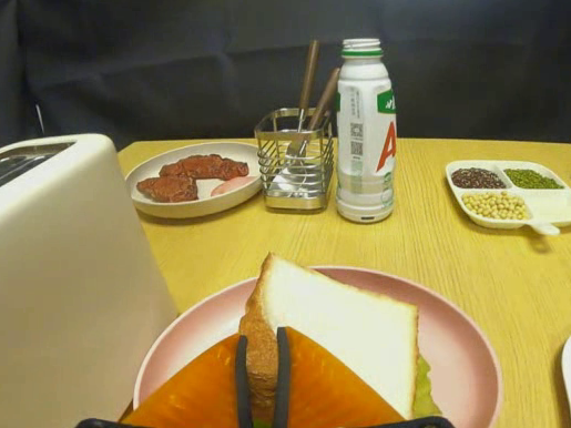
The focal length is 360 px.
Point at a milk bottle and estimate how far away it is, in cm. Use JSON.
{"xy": [366, 132], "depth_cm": 33.3}
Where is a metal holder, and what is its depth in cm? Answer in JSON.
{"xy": [297, 161], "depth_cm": 41.1}
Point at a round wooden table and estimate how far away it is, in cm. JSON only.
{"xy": [521, 269], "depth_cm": 26.8}
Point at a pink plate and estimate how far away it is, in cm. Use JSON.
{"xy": [467, 356], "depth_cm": 18.6}
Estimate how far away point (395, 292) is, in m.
0.245
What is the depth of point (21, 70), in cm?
77.7
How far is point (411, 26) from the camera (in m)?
0.567
